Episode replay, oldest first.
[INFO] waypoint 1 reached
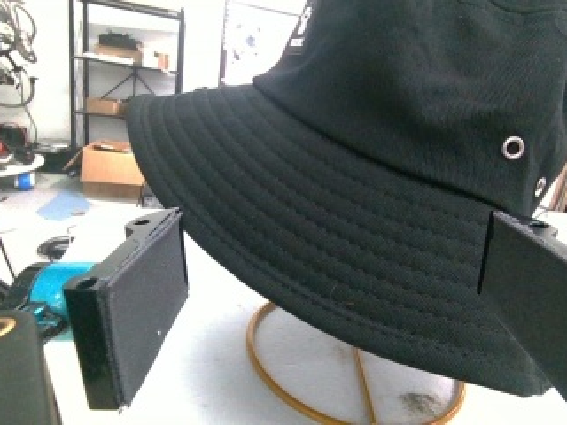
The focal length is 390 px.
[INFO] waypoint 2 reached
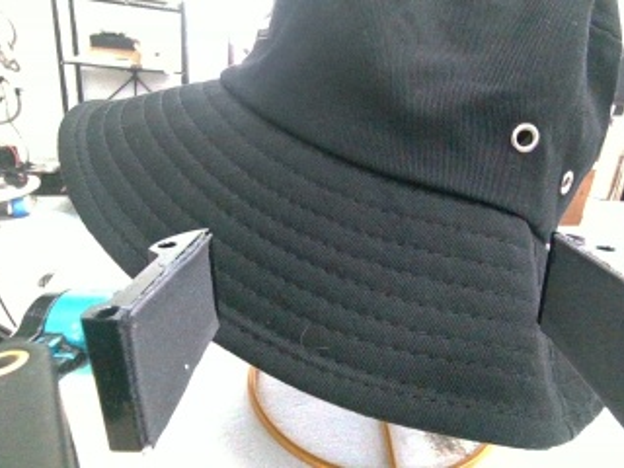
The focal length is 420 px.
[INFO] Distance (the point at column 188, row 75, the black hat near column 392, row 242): 319 centimetres
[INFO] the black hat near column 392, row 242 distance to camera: 13 centimetres
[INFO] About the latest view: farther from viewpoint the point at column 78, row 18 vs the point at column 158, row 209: The point at column 78, row 18
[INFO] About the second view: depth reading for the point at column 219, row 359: 29 centimetres
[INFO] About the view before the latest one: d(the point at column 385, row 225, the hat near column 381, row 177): 2 centimetres
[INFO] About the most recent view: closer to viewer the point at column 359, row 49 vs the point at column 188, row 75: The point at column 359, row 49
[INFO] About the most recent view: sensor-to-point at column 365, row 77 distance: 14 centimetres
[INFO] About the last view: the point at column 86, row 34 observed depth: 292 centimetres
